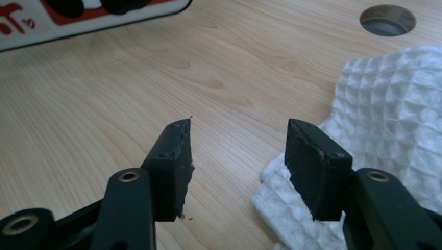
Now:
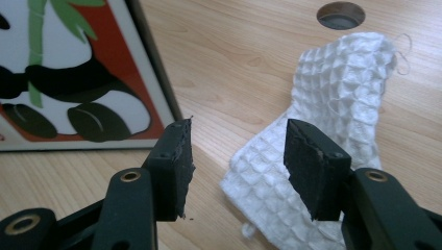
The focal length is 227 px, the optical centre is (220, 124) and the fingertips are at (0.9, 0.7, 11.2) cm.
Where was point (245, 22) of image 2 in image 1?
[280, 21]
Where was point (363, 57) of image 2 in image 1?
[432, 75]
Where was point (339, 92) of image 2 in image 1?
[398, 112]
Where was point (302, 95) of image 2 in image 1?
[346, 108]
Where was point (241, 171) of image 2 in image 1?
[276, 187]
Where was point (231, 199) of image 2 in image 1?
[265, 217]
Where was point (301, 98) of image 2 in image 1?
[344, 111]
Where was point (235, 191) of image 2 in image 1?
[269, 208]
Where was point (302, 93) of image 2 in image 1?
[346, 106]
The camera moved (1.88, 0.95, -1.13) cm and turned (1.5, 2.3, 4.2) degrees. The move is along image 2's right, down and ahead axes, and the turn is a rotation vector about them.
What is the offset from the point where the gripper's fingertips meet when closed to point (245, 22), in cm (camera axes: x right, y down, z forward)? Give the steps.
In image 1: (280, 21)
Lens distortion: small
Without the rotation = (280, 21) rotated by (-1.5, -2.3, -4.2) degrees = (262, 25)
Shift in x = 262 - 245 = 17 px
Pixels from centre = 262 - 220 = 42 px
Depth = (focal length * move right - pixels from centre * move ahead) / shift = (227 * 1.88 - 42 * (-1.13)) / 17 = (426.76 - (-47.46)) / 17 = 474.22 / 17 = 27.9 cm
Right of the camera ≈ 3.1 cm
Down from the camera ≈ -12.7 cm
Offset = (right, down, depth) - fingertips = (3.1, -12.7, 27.9) - (0.9, 0.7, 11.2) = (2.2, -13.4, 16.7) cm
Would closing now pinch that exact spot? no
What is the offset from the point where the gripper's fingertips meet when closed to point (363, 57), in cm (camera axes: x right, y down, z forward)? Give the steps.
In image 1: (432, 75)
Lens distortion: small
Without the rotation = (432, 75) rotated by (-1.5, -2.3, -4.2) degrees = (411, 68)
Shift in x = 411 - 363 = 48 px
Pixels from centre = 411 - 220 = 191 px
Depth = (focal length * move right - pixels from centre * move ahead) / shift = (227 * 1.88 - 191 * (-1.13)) / 48 = (426.76 - (-215.83)) / 48 = 642.59 / 48 = 13.4 cm
Right of the camera = (x - centre x) * depth / focal length = (363 - 220) * 13.4 / 227 = 8.4 cm
Down from the camera = (y - centre y) * depth / focal length = (57 - 124) * 13.4 / 227 = -4.0 cm
Offset = (right, down, depth) - fingertips = (8.4, -4.0, 13.4) - (0.9, 0.7, 11.2) = (7.5, -4.7, 2.2) cm
Would closing now pinch that exact spot? no
